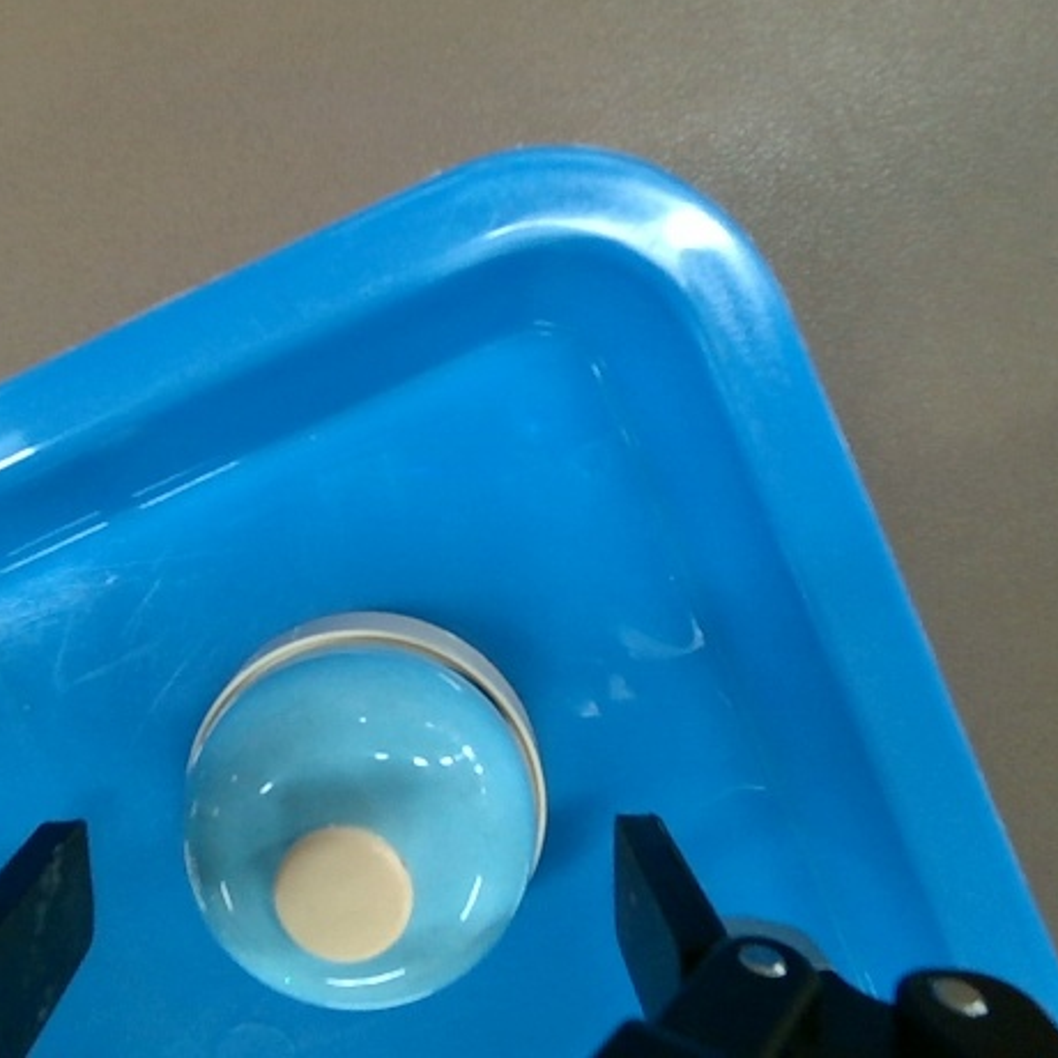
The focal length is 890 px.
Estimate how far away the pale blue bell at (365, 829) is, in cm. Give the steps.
True size ≈ 6.3 cm
Opposite edges: (365, 612), (365, 1010)
Size in pixels = 1010 - 612 = 398 px
Distance from the camera = focal length * true size / size in pixels = 890 * 6.3 / 398 = 14.1 cm
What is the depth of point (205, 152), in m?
0.162
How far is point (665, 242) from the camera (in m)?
0.128
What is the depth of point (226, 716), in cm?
14.5
